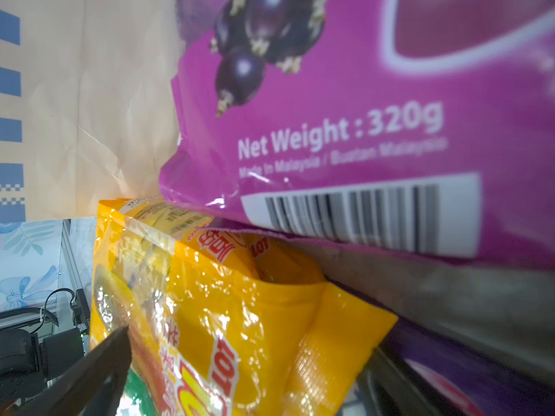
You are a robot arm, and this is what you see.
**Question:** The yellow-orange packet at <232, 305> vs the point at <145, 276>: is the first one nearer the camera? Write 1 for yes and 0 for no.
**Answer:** 1

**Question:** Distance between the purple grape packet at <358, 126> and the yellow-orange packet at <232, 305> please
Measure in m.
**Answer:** Around 0.057 m.

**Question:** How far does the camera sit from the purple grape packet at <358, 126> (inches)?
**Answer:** Around 1.9 in.

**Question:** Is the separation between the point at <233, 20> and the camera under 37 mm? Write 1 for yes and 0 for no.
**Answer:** 0

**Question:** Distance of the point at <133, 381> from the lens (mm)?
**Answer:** Depth: 105 mm.

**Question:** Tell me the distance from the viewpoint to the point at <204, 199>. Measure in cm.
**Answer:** 7.1 cm from the camera.

